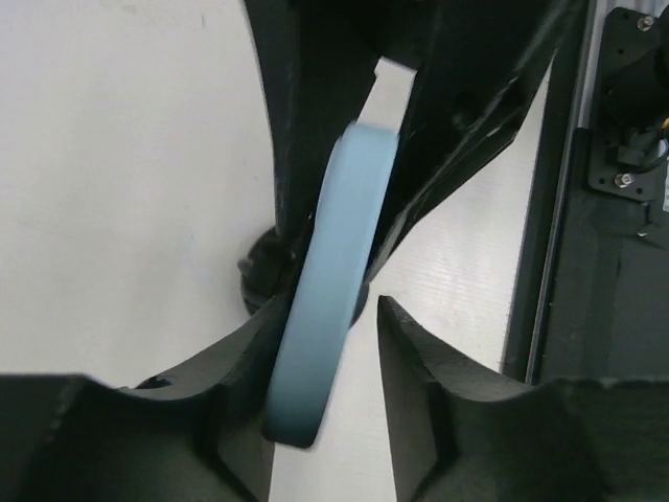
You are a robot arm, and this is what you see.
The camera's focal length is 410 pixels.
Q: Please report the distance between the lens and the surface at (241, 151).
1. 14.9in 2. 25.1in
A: 1
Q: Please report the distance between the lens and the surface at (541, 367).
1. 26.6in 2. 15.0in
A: 2
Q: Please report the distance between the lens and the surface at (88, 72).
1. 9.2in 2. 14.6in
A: 2
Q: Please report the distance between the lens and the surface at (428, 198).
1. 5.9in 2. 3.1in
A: 1
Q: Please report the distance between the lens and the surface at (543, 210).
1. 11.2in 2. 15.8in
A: 2
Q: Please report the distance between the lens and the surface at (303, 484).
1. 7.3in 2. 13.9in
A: 2
